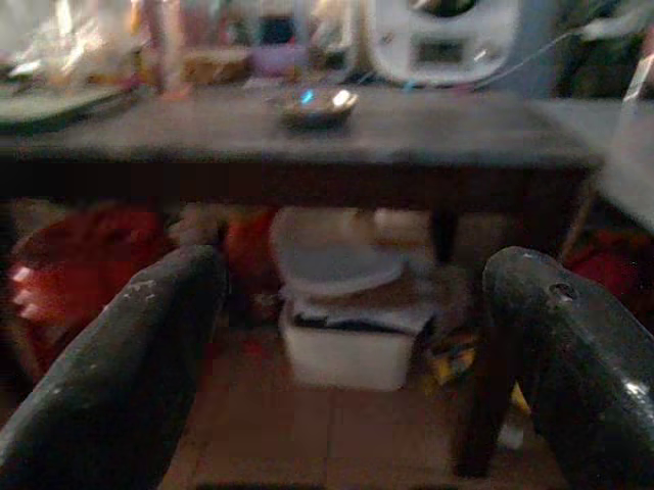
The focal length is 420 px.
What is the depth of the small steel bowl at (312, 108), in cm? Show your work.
Physical span ≈ 10.4 cm
Edges: (278, 109), (354, 107)
Span in pixels = √((354 - 278)² + (109 - 107)²) = 76 px
Distance from the camera = focal length × physical span / span in pixels = 420 × 10.4 / 76 = 57.5 cm
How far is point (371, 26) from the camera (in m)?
0.817
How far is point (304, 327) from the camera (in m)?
0.919
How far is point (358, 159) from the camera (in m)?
0.484
